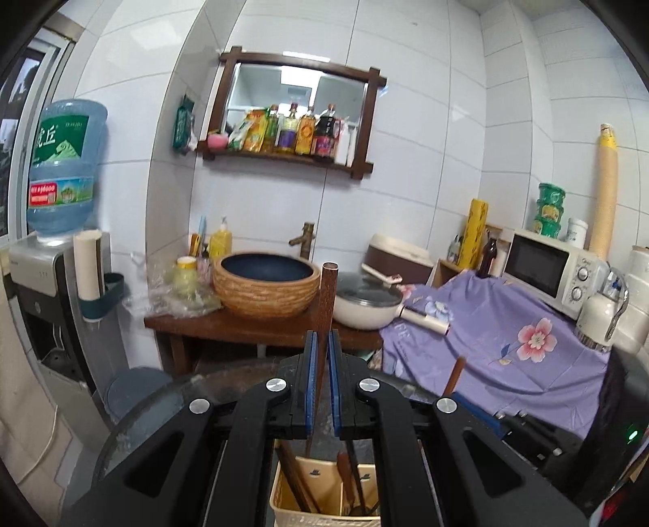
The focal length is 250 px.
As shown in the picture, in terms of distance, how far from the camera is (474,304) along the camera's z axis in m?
0.912

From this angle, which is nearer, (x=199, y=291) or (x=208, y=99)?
(x=199, y=291)

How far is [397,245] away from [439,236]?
0.420m

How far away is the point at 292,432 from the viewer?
66 millimetres

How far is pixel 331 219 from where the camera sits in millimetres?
1114

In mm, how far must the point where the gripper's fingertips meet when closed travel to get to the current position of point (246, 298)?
628

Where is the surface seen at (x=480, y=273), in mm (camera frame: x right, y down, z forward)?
(716, 6, 976)

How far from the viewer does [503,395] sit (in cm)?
57.3

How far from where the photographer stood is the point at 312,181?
3.425ft

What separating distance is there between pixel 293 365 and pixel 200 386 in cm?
49.6

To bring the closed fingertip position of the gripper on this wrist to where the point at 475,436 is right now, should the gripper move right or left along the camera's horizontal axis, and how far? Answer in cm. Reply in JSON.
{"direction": "right", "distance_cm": 4.2}

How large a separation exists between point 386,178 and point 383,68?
601mm

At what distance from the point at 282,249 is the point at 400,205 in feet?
1.978

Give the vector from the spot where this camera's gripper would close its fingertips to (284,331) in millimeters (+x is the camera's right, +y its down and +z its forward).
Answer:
(-121, 147, 614)

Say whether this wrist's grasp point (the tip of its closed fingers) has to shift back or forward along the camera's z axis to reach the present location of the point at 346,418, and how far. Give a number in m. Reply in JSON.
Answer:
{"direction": "back", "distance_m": 0.064}

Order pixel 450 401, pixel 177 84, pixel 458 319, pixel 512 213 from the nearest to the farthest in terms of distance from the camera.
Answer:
pixel 450 401 → pixel 177 84 → pixel 458 319 → pixel 512 213

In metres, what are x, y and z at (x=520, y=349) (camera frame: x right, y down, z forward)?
(0.690, 0.271, 0.640)

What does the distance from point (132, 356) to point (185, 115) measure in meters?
0.911

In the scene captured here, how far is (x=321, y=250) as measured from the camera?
45.29 inches

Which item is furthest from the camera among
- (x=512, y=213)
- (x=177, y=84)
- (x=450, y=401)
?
(x=512, y=213)

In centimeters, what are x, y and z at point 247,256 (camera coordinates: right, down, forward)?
(-31.1, -6.7, 97.6)

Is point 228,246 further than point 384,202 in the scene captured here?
No

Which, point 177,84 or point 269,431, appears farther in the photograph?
point 177,84

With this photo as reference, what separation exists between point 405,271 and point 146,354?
1.081 metres

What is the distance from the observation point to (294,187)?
3.412 feet

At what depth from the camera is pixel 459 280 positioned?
3.440 feet

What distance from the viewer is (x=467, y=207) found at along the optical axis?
3.968 ft
